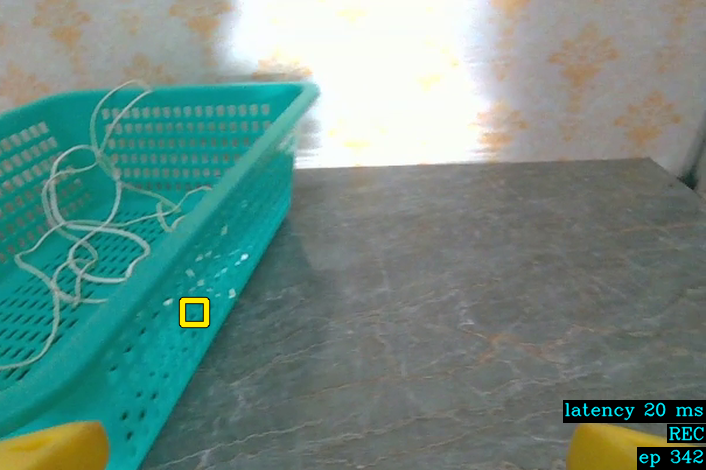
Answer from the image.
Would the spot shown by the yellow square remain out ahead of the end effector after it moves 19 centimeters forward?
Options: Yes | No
No
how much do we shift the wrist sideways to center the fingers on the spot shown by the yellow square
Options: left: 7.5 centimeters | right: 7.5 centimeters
left: 7.5 centimeters
